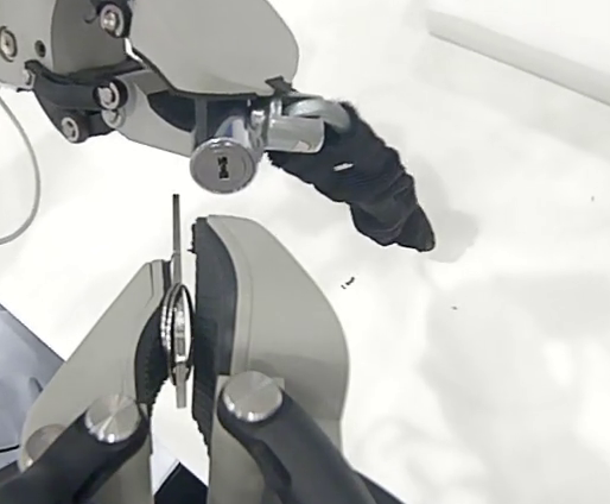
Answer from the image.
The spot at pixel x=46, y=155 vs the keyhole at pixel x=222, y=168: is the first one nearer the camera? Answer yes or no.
no
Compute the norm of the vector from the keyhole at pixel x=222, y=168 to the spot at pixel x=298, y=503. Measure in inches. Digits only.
4.3
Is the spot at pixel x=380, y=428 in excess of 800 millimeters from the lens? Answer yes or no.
no
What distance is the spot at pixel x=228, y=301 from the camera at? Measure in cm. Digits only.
10.3
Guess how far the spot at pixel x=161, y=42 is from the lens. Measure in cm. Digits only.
15.0
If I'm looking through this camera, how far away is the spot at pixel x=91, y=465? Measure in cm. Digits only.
7.3
